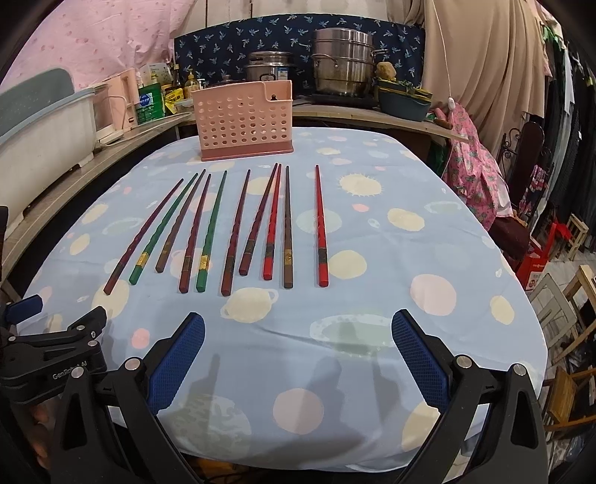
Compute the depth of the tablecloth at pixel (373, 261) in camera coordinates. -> That's 8.0 in.
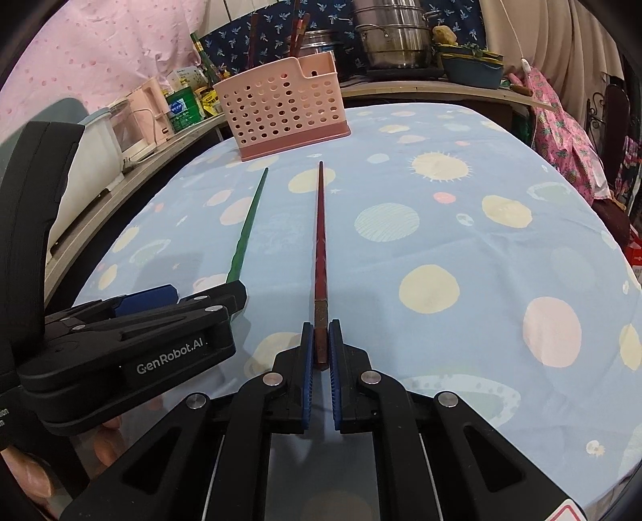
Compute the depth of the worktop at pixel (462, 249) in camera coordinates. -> That's 5.7 in.
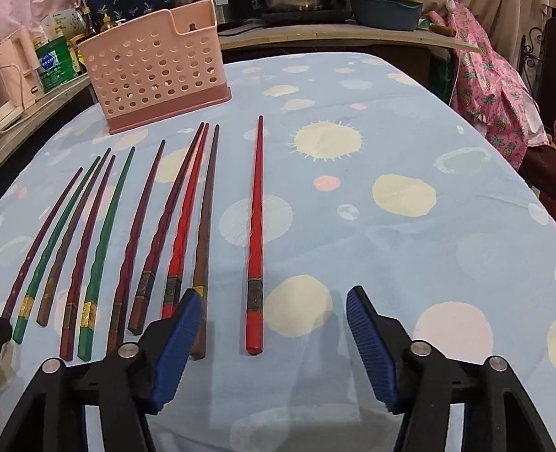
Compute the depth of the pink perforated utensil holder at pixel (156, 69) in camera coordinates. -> That's 11.6 in.
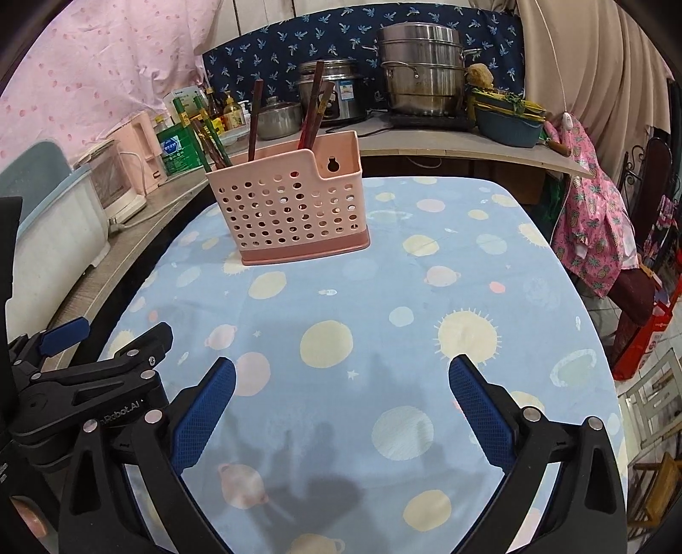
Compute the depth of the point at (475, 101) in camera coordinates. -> That's 22.8 in.
